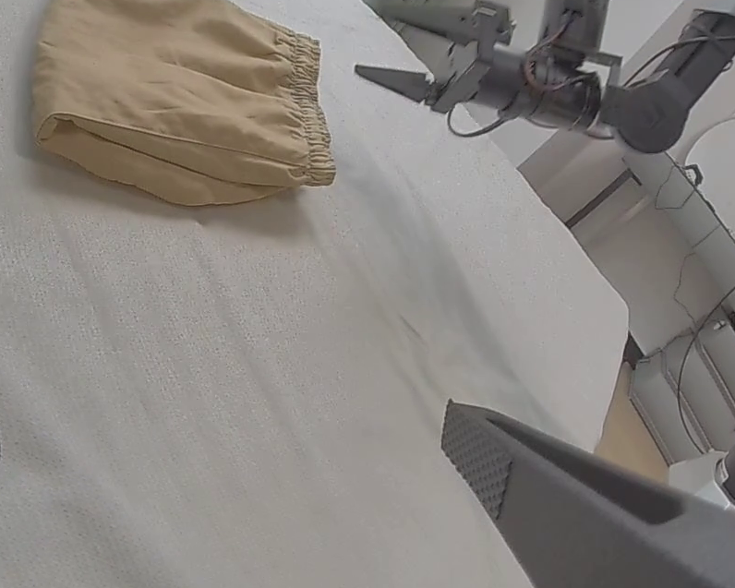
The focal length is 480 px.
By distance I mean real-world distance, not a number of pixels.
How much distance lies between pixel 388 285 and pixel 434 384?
0.094m

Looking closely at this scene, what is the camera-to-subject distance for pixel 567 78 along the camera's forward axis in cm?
40.5

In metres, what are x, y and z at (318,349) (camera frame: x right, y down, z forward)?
(-0.032, 0.038, 0.333)

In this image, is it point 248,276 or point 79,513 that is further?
point 248,276

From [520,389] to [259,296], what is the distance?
0.316 meters

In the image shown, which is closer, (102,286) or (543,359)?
(102,286)

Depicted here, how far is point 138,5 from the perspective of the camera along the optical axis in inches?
12.52

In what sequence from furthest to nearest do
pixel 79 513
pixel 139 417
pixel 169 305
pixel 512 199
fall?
pixel 512 199 > pixel 169 305 > pixel 139 417 > pixel 79 513

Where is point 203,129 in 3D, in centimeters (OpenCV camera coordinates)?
(-10.6, -10.8, 29.1)

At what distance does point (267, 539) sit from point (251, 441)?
0.170ft

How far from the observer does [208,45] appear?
36.4 centimetres

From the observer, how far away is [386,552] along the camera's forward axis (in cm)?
28.4

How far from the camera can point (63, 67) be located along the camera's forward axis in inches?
9.05

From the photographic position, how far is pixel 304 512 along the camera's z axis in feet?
0.845

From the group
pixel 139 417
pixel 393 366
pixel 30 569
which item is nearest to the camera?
pixel 30 569

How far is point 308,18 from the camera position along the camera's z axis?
2.501 feet

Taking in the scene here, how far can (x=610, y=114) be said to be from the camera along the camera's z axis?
1.347 ft

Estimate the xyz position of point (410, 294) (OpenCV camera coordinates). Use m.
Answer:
(0.040, 0.000, 0.457)

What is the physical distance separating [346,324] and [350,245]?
89 mm

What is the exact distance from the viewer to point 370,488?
0.302 metres

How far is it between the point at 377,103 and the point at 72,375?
624mm

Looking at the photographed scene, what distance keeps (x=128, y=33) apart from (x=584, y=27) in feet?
1.294

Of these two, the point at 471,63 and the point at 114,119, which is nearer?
the point at 114,119
